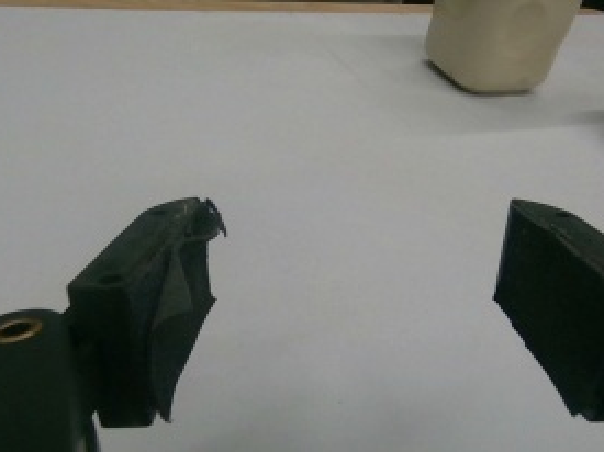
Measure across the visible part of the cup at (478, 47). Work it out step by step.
Actual size ~ 9.7 cm
Edges: (424, 47), (558, 47)
Apparent size = 558 - 424 = 134 px
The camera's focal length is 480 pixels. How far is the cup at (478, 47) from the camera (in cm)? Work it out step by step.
Distance = focal length * actual size / apparent size = 480 * 9.7 / 134 = 34.7 cm
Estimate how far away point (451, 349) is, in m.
0.175
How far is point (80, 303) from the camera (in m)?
0.073
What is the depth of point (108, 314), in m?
0.074
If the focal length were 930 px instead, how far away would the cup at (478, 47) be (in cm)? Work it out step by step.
Distance = focal length * actual size / apparent size = 930 * 9.7 / 134 = 67.3 cm
